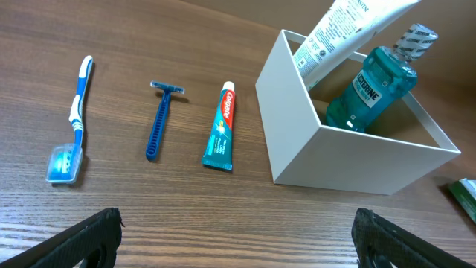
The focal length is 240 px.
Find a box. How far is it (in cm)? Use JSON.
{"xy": [324, 156], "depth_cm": 24.8}
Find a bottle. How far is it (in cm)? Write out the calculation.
Location: (385, 79)
Edge pixels: (363, 64), (402, 95)
Apparent size = √((402 - 363)² + (95 - 64)²) = 50 px
Actual size ≈ 6.5 cm
Distance from the camera = focal length × actual size / apparent size = 240 × 6.5 / 50 = 31.2 cm
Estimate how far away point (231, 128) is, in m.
0.303
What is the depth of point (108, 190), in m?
0.222
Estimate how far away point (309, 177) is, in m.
0.281
